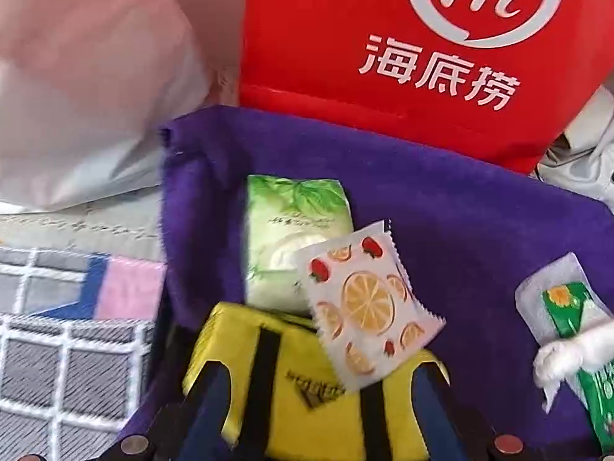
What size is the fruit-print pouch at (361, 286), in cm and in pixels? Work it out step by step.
True span ≈ 6.3 cm
Endpoints: (338, 238), (399, 365)
Apparent span = sqrt((399 - 338)^2 + (365 - 238)^2) = 141 px
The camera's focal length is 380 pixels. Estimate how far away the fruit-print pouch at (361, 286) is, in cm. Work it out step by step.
Depth = focal length * true span / apparent span = 380 * 6.3 / 141 = 17.0 cm
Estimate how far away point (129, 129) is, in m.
0.167
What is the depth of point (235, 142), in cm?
20.7
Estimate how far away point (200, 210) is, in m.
0.181
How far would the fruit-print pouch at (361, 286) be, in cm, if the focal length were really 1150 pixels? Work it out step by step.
Depth = focal length * true span / apparent span = 1150 * 6.3 / 141 = 51.4 cm
